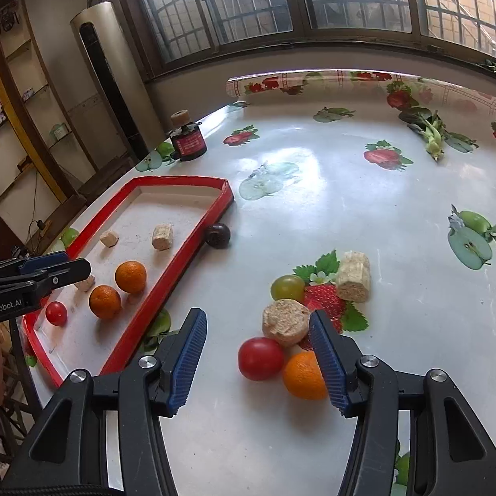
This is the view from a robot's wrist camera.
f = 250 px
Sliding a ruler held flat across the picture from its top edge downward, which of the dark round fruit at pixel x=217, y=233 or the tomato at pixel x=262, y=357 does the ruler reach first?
the dark round fruit
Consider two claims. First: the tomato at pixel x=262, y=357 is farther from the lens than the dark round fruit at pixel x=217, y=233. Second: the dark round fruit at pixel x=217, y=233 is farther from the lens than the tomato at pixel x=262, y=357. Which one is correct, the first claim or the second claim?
the second claim
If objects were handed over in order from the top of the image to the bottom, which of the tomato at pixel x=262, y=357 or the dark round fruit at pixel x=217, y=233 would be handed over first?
the dark round fruit
